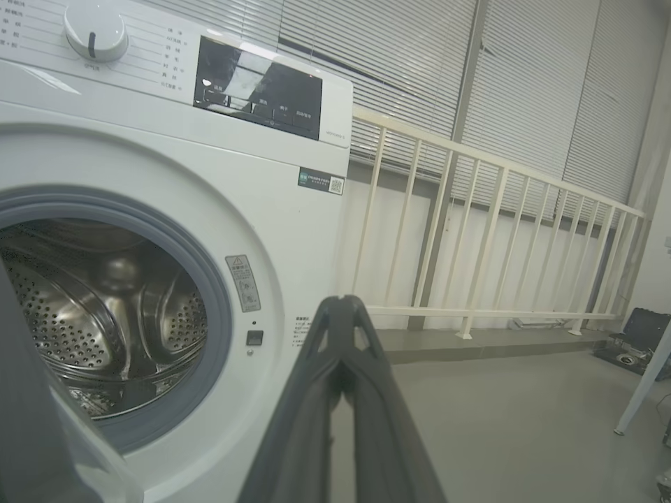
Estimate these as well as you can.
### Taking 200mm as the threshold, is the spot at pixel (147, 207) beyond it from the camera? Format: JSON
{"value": true}

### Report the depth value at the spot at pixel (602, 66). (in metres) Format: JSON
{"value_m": 1.902}

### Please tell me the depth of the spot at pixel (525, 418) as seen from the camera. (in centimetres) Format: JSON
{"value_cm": 117.9}

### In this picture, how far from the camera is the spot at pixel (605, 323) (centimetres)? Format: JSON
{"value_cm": 219.8}

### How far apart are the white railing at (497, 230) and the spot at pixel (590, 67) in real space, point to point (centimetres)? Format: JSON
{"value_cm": 119.1}

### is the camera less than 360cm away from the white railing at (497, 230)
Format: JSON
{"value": true}

